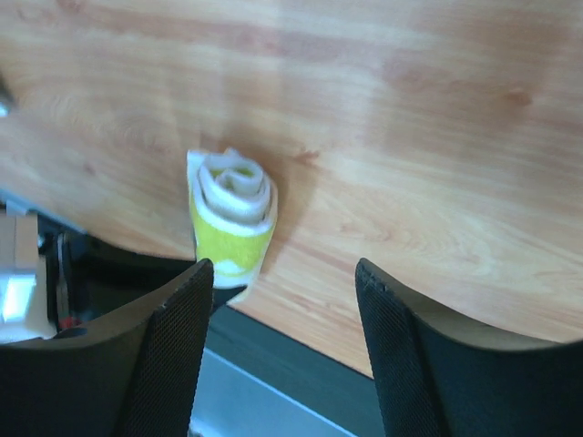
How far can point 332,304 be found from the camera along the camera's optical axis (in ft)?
0.930

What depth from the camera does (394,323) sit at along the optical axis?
0.095 metres

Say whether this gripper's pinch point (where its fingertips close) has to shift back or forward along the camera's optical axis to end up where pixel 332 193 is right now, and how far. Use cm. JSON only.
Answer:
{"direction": "forward", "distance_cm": 7.0}

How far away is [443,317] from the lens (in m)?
0.084

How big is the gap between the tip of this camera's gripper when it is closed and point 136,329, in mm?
80

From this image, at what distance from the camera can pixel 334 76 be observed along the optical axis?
0.176 m

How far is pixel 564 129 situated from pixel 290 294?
22.3 centimetres

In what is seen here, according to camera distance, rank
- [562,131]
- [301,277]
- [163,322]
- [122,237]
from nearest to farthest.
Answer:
[163,322], [562,131], [301,277], [122,237]

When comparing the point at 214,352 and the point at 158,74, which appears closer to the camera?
the point at 158,74

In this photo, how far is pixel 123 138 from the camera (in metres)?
0.299

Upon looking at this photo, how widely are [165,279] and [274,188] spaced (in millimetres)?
106

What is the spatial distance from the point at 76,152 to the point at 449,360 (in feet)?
1.282

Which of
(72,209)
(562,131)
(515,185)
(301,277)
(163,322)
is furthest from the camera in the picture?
(72,209)

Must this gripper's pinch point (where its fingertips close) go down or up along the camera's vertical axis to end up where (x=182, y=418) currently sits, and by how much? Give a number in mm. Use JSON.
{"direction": "down", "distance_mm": 39}

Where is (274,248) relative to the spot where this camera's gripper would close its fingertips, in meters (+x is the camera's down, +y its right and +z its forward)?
(0.004, -0.009, 0.131)

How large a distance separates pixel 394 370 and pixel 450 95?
4.72 inches

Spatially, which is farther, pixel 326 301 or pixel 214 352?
pixel 214 352

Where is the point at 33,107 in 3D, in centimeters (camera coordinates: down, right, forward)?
(-10.9, -25.3, 34.7)

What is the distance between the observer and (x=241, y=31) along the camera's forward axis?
18.7cm

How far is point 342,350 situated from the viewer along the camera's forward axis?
31.5 centimetres

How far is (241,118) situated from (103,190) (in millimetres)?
227

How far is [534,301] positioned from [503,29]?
142mm

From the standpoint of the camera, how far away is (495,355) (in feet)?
0.162

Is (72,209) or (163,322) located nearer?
(163,322)

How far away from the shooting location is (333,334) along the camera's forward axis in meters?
0.307

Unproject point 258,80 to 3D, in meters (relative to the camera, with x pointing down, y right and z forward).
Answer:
(-0.077, -0.017, 0.199)

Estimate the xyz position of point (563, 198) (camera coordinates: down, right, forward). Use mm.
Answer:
(-8, 123, 155)
